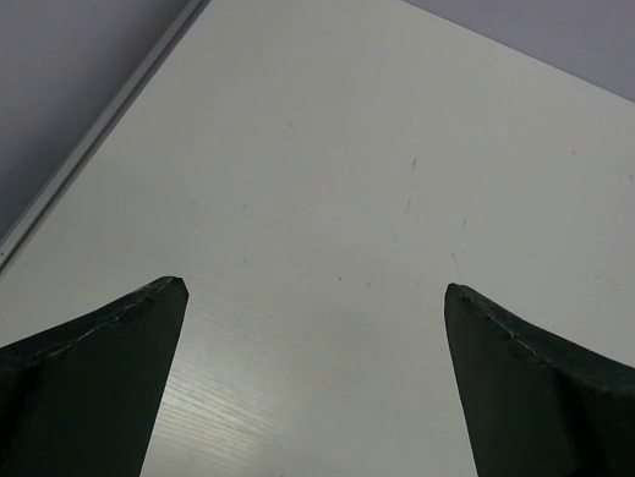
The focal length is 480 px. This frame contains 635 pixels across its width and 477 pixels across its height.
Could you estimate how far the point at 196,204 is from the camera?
1.504 ft

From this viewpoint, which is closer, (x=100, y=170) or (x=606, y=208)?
(x=100, y=170)

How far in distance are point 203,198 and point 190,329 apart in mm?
128

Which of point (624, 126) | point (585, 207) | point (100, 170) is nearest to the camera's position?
point (100, 170)

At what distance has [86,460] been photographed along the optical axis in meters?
0.094

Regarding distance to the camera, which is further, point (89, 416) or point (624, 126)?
point (624, 126)

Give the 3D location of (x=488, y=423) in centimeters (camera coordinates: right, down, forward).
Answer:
(3.8, 4.2, 10.6)

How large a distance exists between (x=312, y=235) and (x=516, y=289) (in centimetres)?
21.7

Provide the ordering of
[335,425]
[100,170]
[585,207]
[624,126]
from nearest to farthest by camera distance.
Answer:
[335,425], [100,170], [585,207], [624,126]

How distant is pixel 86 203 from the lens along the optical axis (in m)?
0.438

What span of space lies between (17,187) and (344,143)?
32.1 cm

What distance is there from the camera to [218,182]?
18.65 inches

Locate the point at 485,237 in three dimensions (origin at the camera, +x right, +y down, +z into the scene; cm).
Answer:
(17.9, -0.1, 50.7)

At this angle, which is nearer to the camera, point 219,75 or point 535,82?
point 219,75

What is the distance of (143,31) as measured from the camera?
0.557 metres

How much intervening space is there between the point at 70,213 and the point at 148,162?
86 millimetres

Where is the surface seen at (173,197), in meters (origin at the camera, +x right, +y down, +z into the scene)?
(-0.136, -0.039, 0.457)

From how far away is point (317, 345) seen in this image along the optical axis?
1.380ft

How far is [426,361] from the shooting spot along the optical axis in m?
0.433

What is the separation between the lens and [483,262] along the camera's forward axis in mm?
492

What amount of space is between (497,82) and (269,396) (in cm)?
48.9

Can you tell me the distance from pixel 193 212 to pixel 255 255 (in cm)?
7.1

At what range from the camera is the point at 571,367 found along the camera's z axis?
0.259 ft
